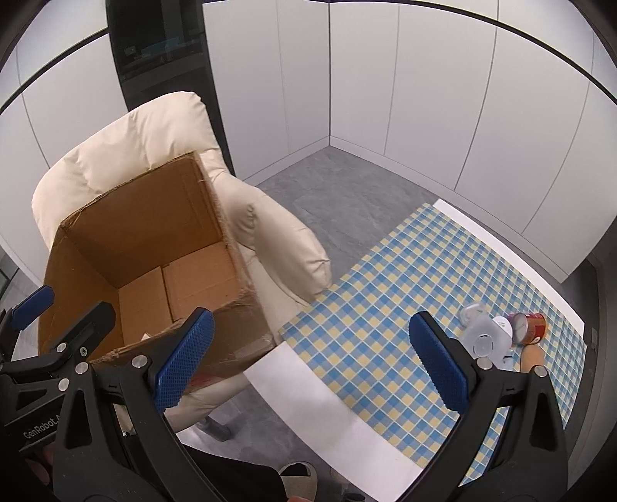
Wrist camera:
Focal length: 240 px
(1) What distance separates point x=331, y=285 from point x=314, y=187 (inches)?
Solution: The distance is about 37.5in.
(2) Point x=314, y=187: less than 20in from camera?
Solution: no
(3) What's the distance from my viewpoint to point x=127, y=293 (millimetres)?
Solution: Around 382mm.
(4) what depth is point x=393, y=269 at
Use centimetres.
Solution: 37.8cm or so.
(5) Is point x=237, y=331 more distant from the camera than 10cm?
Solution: yes
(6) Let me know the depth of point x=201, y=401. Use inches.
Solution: Approximately 11.5in.
